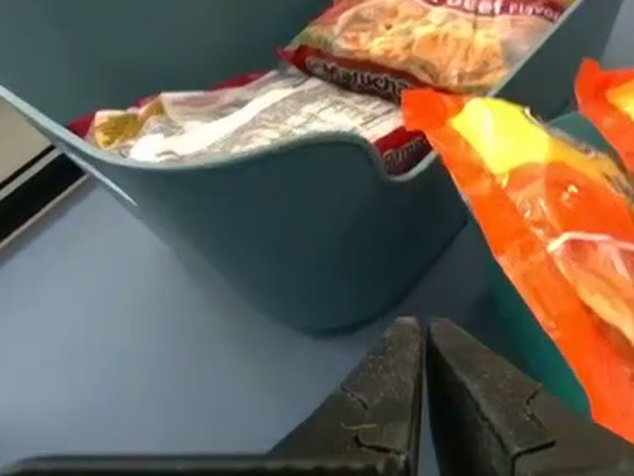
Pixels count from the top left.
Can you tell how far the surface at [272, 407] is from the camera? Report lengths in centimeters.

21.3 cm.

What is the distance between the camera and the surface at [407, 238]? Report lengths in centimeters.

Maybe 18.3 cm.

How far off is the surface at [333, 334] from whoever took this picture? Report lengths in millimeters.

It's 224 mm away.

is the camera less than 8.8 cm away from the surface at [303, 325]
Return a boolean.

False

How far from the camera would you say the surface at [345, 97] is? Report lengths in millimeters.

Its depth is about 255 mm.

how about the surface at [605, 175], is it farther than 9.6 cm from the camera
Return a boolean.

True

